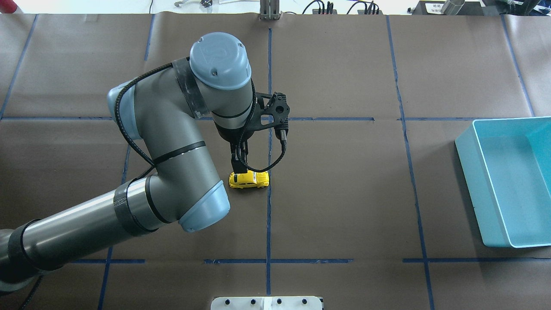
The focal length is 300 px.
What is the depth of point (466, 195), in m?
0.819
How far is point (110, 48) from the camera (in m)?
0.982
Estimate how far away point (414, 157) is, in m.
0.857
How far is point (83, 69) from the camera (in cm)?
94.9
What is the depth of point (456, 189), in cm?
82.5
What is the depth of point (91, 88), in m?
0.932
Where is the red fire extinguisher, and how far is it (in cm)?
(6, 6), 114.1 cm
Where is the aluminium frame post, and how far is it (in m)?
(269, 10), 0.992 m
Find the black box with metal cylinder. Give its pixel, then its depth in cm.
(434, 7), 110.2 cm
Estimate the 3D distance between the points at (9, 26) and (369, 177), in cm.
127.4
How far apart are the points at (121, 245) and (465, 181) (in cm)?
92.9
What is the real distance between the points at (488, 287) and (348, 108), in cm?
58.3
